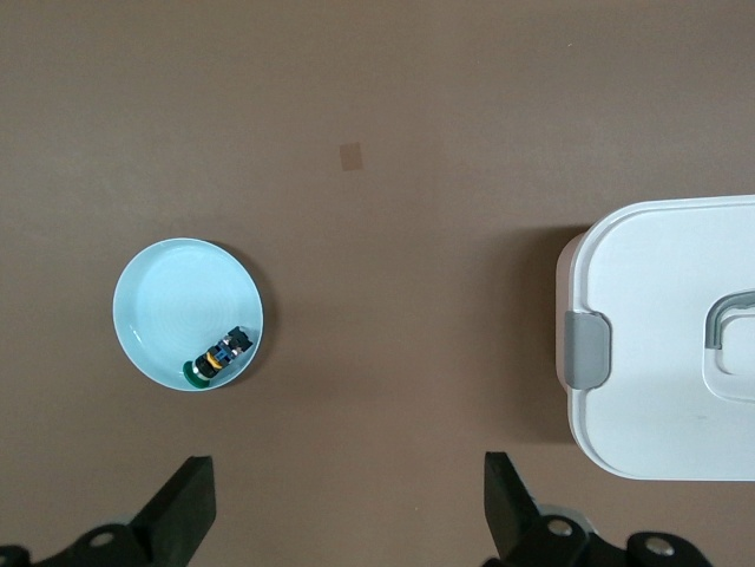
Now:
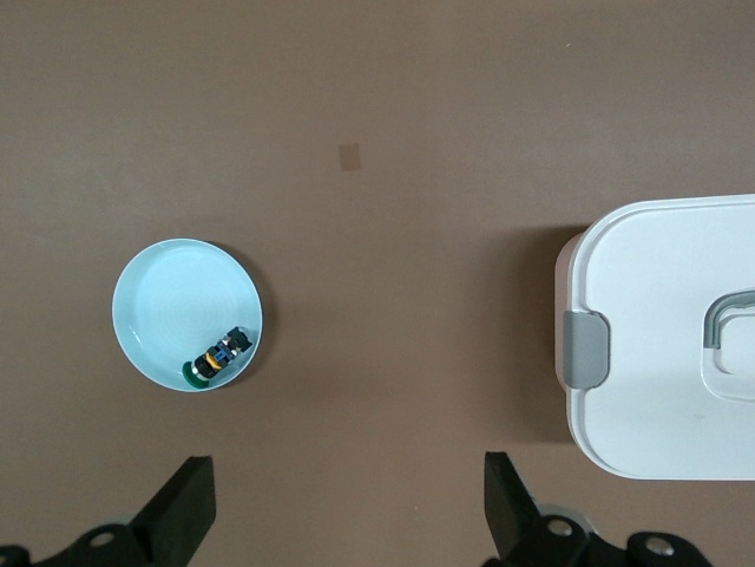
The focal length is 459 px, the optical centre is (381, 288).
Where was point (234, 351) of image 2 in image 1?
[234, 351]
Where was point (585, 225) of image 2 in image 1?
[587, 225]
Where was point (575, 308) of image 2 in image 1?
[576, 309]
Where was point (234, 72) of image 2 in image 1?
[235, 71]
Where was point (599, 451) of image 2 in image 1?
[600, 452]
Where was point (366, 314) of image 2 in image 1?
[367, 314]
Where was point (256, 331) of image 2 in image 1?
[257, 331]
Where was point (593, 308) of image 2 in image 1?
[595, 309]
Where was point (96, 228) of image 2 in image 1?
[96, 227]
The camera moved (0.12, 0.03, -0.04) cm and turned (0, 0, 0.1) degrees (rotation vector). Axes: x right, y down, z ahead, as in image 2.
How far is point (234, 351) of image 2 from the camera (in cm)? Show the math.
Match in image 1: (234, 351)
Lens distortion: small
Without the rotation = (234, 351) rotated by (0, 0, -0.1) degrees = (234, 351)
Shift in x = 234 - 234 = 0 px, too small to triangulate
Depth by eye ~ 52.4 cm
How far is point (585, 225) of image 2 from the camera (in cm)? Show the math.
Match in image 1: (587, 225)
Lens distortion: small
Without the rotation = (587, 225) rotated by (0, 0, -0.1) degrees = (587, 225)
Shift in x = 587 - 585 = 2 px, too small to triangulate
Depth by eye ~ 50.8 cm
